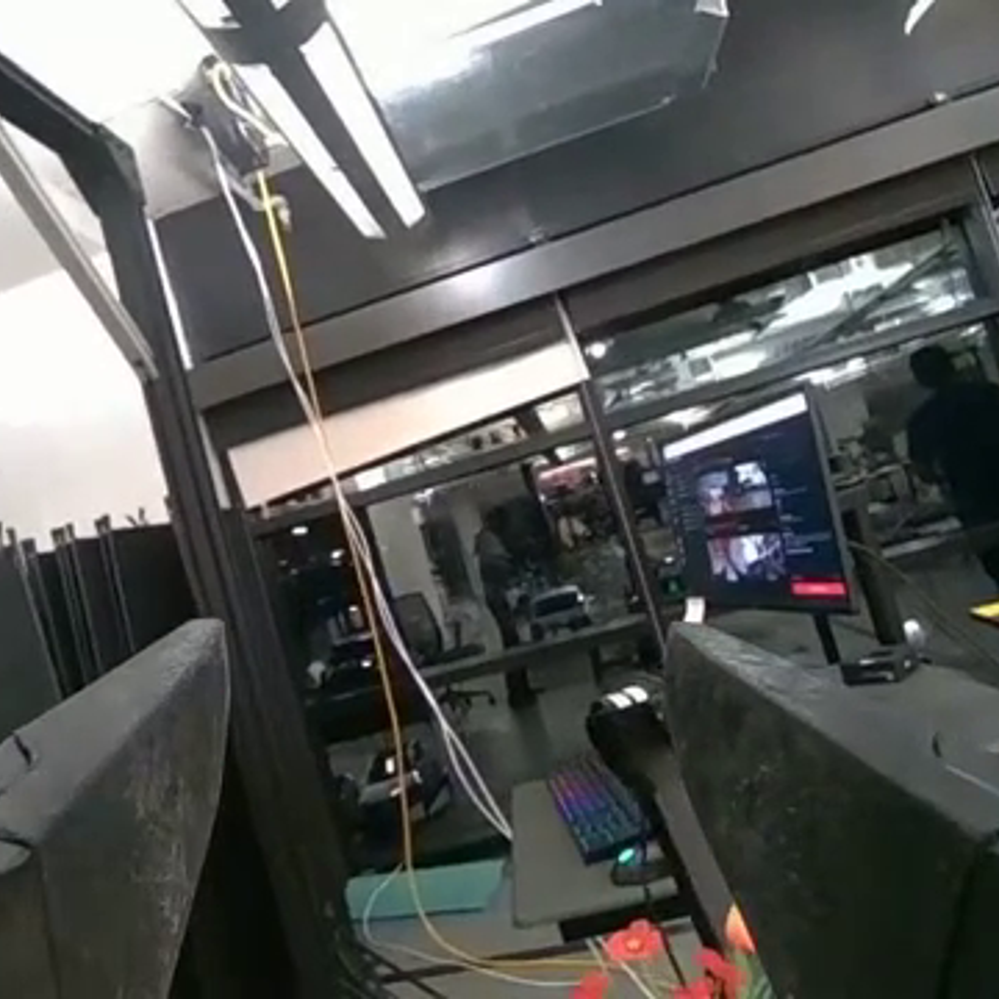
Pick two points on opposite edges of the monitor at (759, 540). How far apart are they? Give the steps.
Physical size ≈ 30.4 cm
Edges: (735, 415), (773, 609)
Apparent size = √((773 - 735)² + (609 - 415)²) = 198 px
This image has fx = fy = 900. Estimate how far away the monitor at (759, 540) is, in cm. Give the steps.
Distance from the camera = focal length × physical size / apparent size = 900 × 30.4 / 198 = 138.2 cm
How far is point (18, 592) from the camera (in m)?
2.644
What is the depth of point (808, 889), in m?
0.077
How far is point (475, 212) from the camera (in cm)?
353.4
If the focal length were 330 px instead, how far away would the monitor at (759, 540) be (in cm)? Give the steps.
Distance from the camera = focal length × physical size / apparent size = 330 × 30.4 / 198 = 50.7 cm
